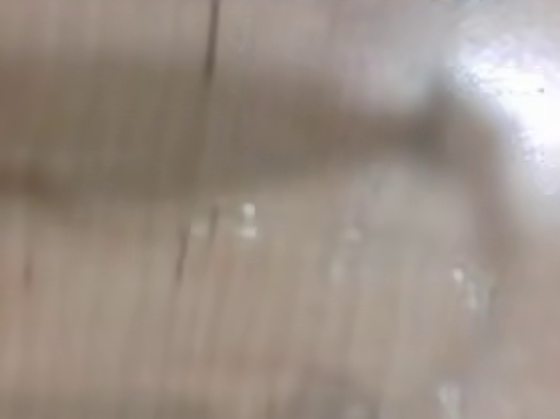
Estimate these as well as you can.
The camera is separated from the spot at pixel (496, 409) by 21.8 centimeters.
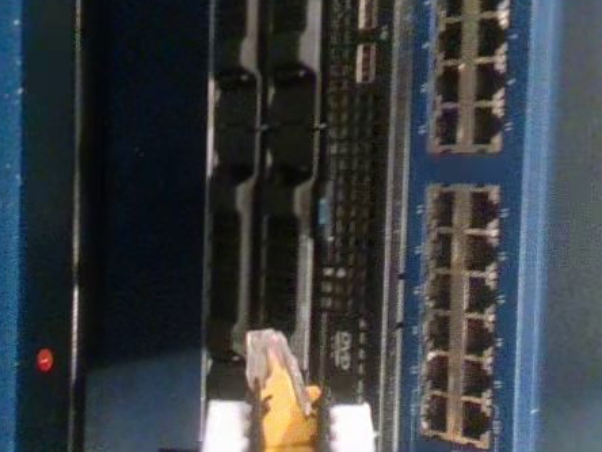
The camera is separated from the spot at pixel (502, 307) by 27.3 centimeters.
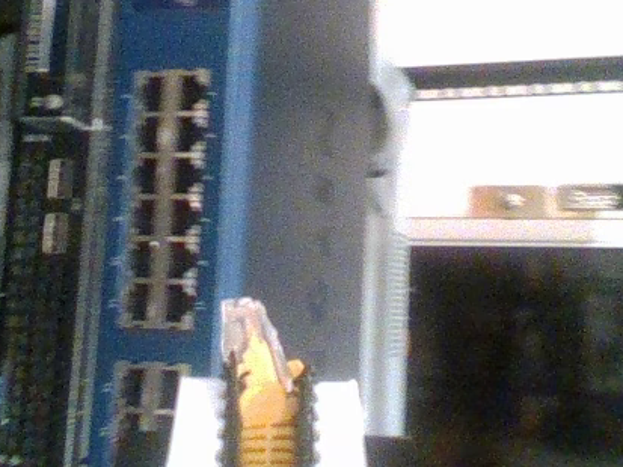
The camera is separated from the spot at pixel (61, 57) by 30.1 centimeters.
